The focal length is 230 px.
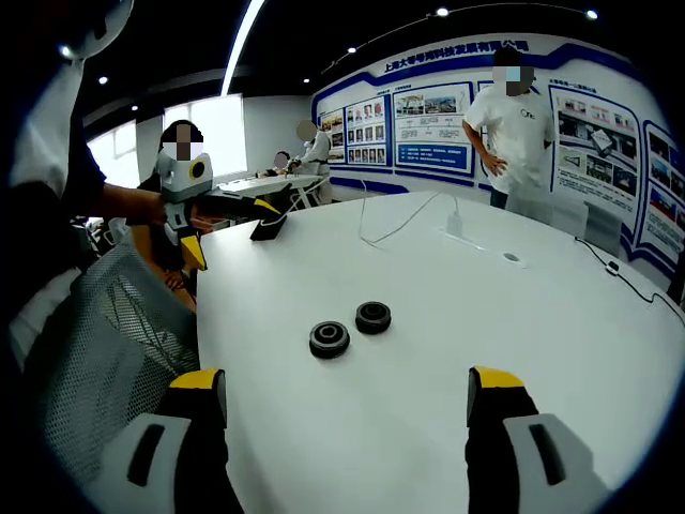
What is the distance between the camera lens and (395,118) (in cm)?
235.0

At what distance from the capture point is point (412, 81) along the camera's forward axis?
1912 millimetres

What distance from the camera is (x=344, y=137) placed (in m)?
3.246

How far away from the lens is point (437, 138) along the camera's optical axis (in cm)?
204.1

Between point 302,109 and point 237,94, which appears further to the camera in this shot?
point 302,109

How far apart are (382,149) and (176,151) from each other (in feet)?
9.795

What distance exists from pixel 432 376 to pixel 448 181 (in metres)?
2.431

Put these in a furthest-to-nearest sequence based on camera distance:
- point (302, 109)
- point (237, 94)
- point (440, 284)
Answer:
point (302, 109)
point (237, 94)
point (440, 284)

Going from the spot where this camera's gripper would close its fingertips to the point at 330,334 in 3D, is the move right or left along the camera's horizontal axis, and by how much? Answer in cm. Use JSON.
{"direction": "left", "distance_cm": 2.2}

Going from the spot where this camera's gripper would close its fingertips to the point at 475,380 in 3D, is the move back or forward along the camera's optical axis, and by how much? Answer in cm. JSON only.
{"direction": "back", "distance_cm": 4.1}

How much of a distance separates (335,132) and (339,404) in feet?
13.055

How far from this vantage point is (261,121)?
3.431 meters

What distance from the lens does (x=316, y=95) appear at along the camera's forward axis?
343.8 cm

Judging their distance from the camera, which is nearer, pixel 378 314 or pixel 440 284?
pixel 378 314

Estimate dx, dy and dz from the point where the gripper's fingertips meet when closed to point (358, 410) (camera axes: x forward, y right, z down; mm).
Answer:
(44, 6, 65)

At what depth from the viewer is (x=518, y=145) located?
0.704 meters

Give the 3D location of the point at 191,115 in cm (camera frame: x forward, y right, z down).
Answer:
(264.1, -277.4, -267.9)

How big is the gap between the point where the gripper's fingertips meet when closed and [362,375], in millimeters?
93

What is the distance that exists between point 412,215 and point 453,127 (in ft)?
6.191

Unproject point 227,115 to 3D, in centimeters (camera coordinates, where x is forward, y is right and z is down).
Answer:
(301.5, -216.1, -272.1)

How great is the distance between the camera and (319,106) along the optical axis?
346.2 cm

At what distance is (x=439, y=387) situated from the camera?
183 millimetres

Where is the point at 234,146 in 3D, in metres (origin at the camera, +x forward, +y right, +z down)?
(3.375, -2.051, -2.188)

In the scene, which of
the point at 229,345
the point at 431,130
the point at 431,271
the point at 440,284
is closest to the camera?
the point at 229,345

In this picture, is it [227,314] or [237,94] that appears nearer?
[227,314]

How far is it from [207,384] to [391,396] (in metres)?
0.160

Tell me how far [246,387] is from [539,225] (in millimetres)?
1051
